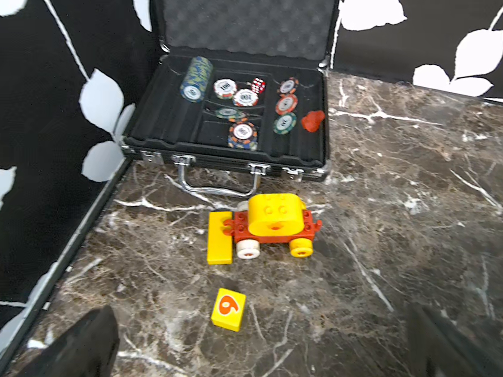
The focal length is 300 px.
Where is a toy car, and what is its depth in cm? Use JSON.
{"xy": [275, 219], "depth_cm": 32.6}
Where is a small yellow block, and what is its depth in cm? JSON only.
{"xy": [227, 316], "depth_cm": 30.1}
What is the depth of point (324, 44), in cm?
51.3
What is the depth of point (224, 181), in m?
0.427
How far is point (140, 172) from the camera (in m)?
0.431
